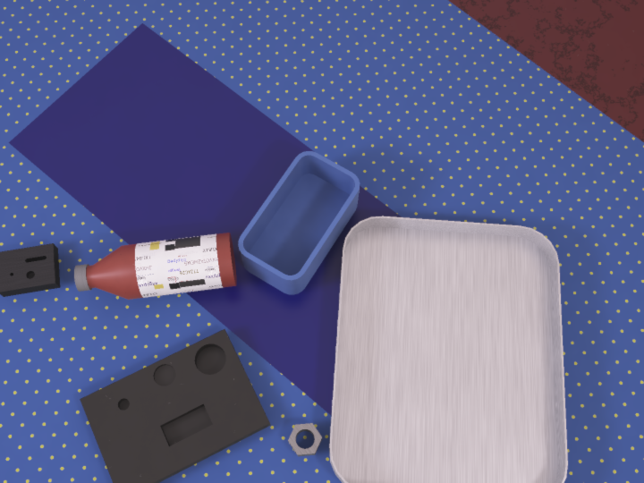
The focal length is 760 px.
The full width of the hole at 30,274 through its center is 0.4 inches.
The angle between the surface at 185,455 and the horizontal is 0°.
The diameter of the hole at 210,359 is 1.4 inches.
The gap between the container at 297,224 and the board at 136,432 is 2.9 inches.
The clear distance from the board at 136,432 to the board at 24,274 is 5.4 inches.
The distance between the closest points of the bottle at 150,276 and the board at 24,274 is 1.2 inches.
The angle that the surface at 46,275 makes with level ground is 0°.
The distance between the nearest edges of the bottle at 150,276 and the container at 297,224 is 0.3 inches.
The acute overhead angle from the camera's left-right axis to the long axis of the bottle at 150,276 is 8°.
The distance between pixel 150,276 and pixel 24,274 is 6.3 inches.
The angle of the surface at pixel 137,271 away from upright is 69°.
